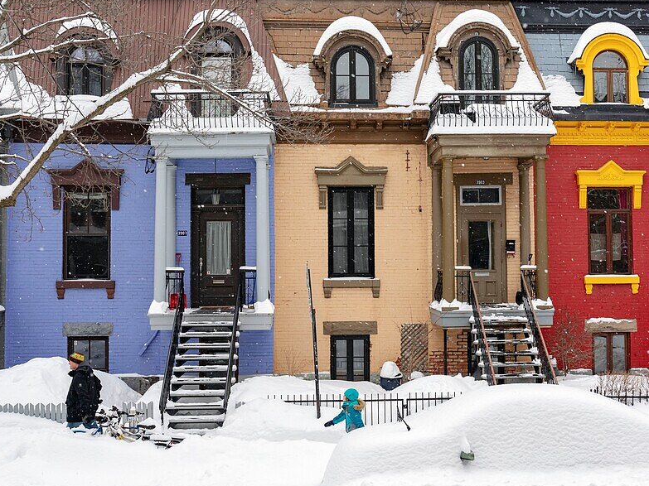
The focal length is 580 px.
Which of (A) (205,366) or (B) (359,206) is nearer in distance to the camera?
(A) (205,366)

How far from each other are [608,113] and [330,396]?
31.9 ft

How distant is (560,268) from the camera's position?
47.4 ft

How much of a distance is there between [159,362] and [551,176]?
35.1 ft

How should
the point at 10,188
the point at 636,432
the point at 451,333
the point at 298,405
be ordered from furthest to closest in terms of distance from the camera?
the point at 451,333 > the point at 298,405 > the point at 10,188 > the point at 636,432

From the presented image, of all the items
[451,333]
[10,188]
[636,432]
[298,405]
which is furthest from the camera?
[451,333]

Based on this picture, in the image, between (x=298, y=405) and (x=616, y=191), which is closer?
(x=298, y=405)

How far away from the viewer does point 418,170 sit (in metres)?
14.5

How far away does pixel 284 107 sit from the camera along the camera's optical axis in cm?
1391

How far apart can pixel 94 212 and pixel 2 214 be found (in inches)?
81.5

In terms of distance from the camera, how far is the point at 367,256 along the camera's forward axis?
574 inches

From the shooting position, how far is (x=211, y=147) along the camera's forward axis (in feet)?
41.9

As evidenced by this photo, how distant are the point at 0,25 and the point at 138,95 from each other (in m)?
5.95

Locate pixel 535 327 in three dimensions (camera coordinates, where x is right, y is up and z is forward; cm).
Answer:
(459, -184, 1247)

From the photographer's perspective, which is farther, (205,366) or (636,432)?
(205,366)

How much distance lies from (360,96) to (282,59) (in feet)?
7.11

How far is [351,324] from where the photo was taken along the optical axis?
14165mm

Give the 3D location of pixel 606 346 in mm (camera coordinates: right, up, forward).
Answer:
(7152, -2628, 14415)

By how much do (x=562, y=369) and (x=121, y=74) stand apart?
12.9 metres

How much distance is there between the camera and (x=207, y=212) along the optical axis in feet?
48.1

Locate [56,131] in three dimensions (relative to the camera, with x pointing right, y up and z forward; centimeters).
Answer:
(-392, 164, 879)

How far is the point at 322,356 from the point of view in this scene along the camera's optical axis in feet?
46.7

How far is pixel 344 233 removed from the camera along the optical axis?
1461 cm
